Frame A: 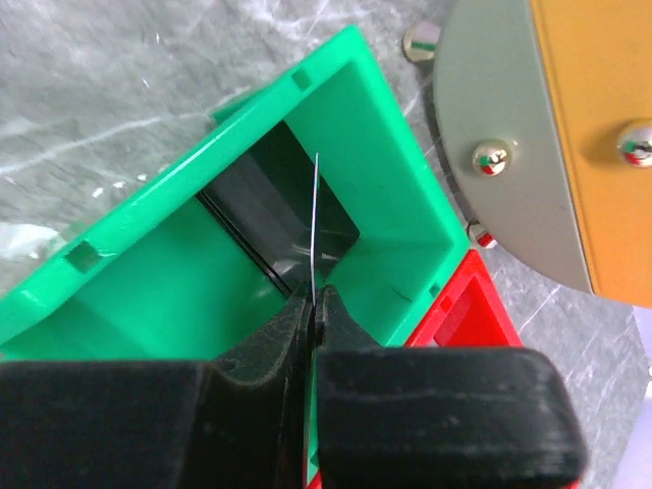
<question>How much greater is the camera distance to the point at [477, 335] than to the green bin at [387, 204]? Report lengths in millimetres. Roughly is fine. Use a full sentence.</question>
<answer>With the green bin at [387, 204] set to zero depth, the point at [477, 335] sits at 48 millimeters.</answer>
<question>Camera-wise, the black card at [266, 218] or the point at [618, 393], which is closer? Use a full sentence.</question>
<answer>Of the black card at [266, 218] and the point at [618, 393], nearest the camera position is the black card at [266, 218].</answer>
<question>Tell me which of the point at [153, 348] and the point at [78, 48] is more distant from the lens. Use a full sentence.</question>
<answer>Measured from the camera, the farther of the point at [153, 348] and the point at [78, 48] is the point at [153, 348].</answer>
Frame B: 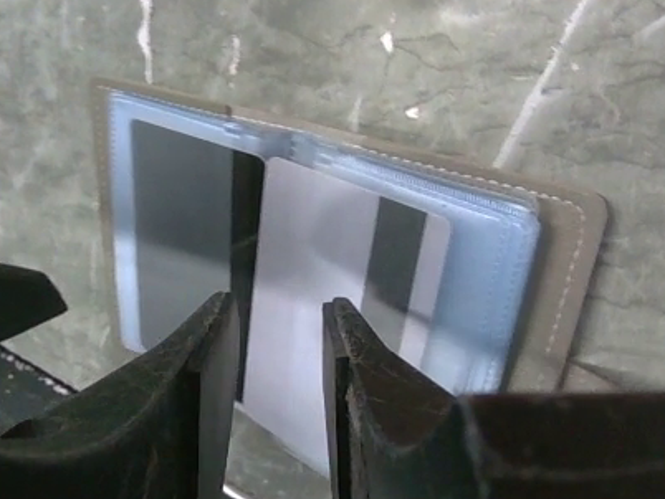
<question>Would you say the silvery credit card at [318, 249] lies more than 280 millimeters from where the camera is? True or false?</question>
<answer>False</answer>
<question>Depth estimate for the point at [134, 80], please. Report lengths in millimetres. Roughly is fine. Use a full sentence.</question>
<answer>Along the camera's viewing axis, the point at [134, 80] is 205 millimeters out.</answer>
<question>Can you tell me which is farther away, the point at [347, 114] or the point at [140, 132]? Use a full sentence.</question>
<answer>Of the point at [347, 114] and the point at [140, 132], the one with the larger depth is the point at [140, 132].</answer>
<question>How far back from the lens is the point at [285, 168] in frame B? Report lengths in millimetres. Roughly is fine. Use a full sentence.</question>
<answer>The point at [285, 168] in frame B lies at roughly 175 millimeters from the camera.</answer>
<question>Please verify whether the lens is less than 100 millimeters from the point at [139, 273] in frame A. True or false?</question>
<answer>False</answer>
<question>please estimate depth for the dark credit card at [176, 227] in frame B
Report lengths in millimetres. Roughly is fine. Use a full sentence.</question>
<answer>From where the picture was taken, the dark credit card at [176, 227] in frame B is about 206 millimeters away.</answer>
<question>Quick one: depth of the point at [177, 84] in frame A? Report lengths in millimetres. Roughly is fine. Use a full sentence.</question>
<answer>The z-distance from the camera to the point at [177, 84] in frame A is 190 millimeters.</answer>
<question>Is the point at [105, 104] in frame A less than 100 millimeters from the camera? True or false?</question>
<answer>False</answer>
